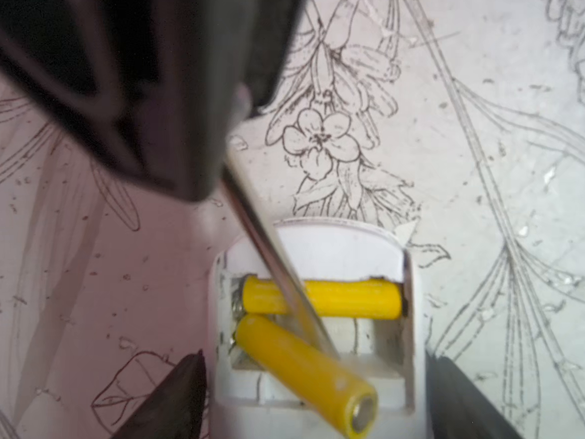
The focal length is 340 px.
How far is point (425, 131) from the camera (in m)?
0.10
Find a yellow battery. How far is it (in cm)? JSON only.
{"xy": [332, 390], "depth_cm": 7.0}
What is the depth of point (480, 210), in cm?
9.8
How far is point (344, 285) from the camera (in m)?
0.08
